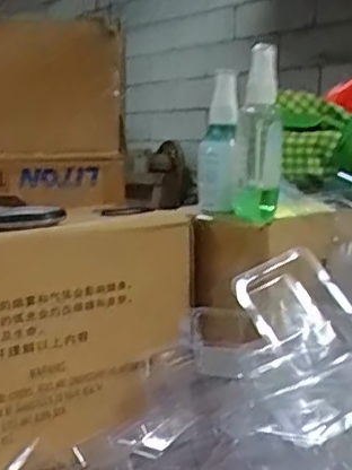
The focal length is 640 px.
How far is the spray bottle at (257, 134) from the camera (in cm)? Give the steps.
Endpoints: (262, 42), (256, 223)
Physical size: about 14.8 cm
Size in pixels = sqrt((262 - 256)^2 + (223 - 42)^2) = 181 px
Distance from the camera = focal length * physical size / size in pixels = 640 * 14.8 / 181 = 52.3 cm
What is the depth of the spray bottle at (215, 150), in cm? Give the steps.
Endpoints: (221, 68), (213, 213)
Physical size: about 12.5 cm
Size in pixels = sqrt((221 - 213)^2 + (213 - 68)^2) = 145 px
Distance from the camera = focal length * physical size / size in pixels = 640 * 12.5 / 145 = 55.2 cm
